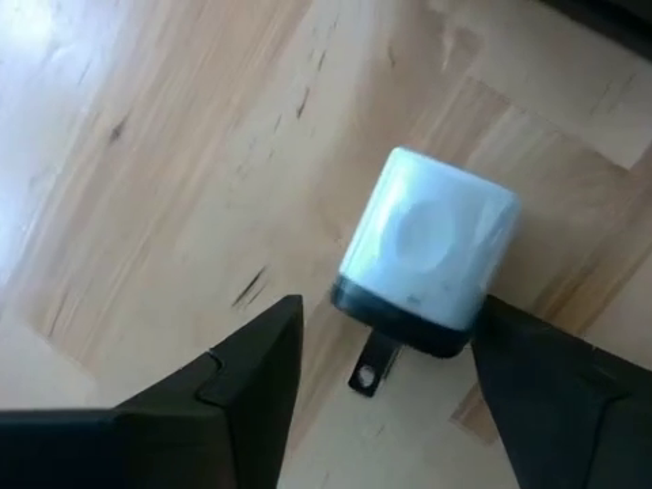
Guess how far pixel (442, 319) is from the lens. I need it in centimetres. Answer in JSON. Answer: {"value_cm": 8.4}
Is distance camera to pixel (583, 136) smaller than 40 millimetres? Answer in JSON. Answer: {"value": false}
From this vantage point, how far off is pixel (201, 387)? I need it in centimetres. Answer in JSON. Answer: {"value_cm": 6.4}
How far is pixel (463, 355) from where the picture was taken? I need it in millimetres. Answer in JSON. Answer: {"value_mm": 108}
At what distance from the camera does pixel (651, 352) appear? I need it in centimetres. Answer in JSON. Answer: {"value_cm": 9.7}
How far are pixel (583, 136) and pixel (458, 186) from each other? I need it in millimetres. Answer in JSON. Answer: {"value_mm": 41}
